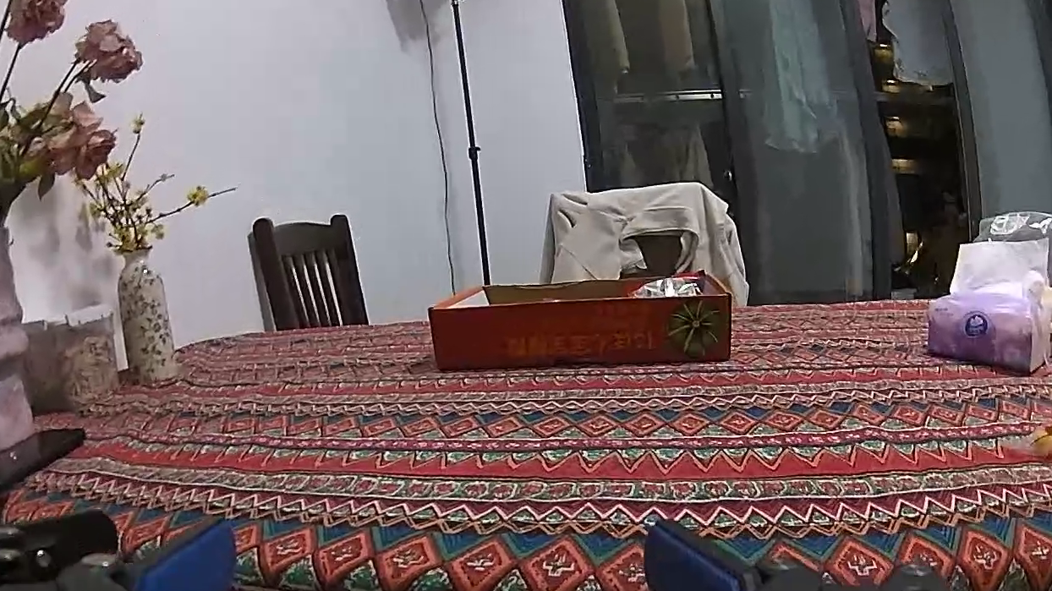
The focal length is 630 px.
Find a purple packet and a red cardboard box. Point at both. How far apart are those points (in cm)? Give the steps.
Purple packet: pixel (983, 327), depth ≈ 45.5 cm
Red cardboard box: pixel (589, 320), depth ≈ 64.3 cm
Offset across the image ≈ 38.9 cm
Depth offset = 64.3 − 45.5 = 18.8 cm
Distance = √(offset across the image² + depth offset²) = √(38.9² + 18.8²) = 43.2 cm
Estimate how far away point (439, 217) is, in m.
2.19
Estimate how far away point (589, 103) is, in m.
2.17
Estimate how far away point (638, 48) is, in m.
2.13
